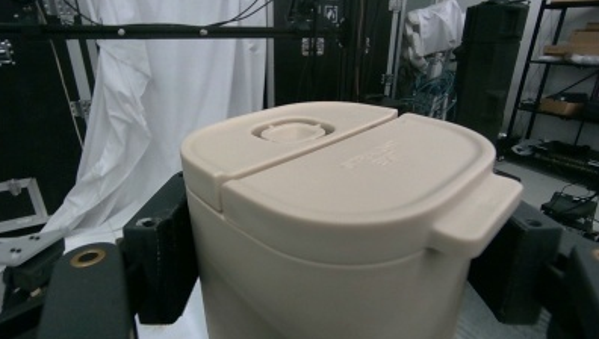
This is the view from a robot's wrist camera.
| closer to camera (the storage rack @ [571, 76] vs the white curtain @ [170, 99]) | white curtain |
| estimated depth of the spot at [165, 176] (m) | 1.82 |
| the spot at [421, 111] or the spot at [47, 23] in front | spot at [47, 23] |
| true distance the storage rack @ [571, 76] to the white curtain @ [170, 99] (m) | 2.89 |
